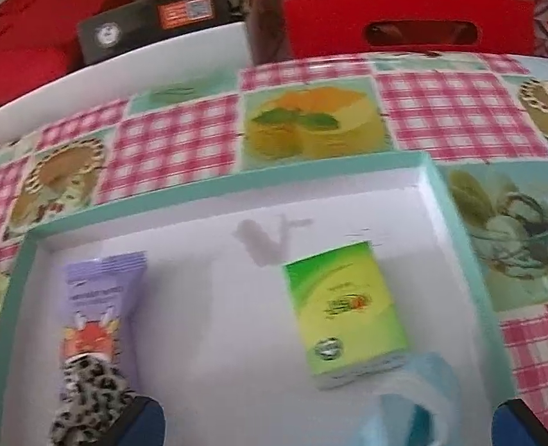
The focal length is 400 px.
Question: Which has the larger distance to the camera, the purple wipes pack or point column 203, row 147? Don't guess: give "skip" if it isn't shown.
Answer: Point column 203, row 147.

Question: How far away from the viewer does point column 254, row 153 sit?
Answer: Roughly 30.2cm.

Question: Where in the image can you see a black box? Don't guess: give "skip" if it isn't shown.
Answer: column 154, row 21

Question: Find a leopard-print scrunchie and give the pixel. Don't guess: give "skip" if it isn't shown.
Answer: column 86, row 397

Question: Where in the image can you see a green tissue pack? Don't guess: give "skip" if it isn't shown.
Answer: column 347, row 313

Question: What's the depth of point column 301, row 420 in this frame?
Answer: Roughly 17.2cm.

